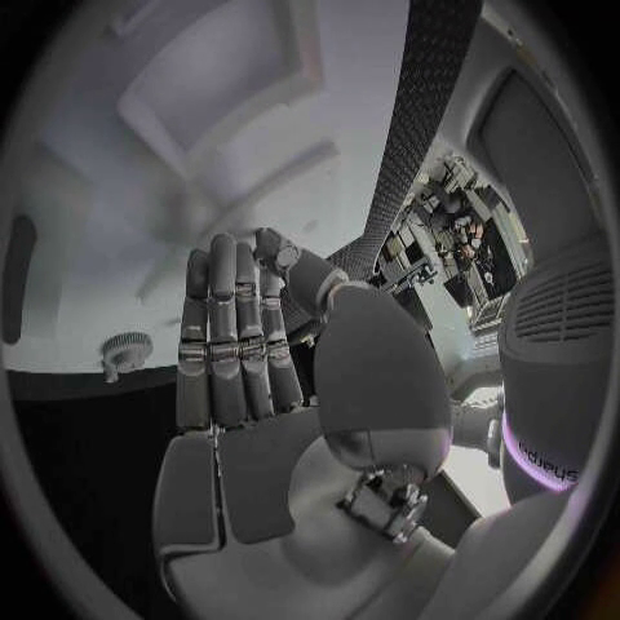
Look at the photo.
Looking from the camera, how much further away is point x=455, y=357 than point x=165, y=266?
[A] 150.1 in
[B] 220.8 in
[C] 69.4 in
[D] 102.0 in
[D] 102.0 in
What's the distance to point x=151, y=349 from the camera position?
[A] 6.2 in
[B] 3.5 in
[A] 6.2 in
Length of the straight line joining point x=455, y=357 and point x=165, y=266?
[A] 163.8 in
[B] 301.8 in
[A] 163.8 in
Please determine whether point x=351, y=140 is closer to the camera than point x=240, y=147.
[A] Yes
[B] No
[B] No
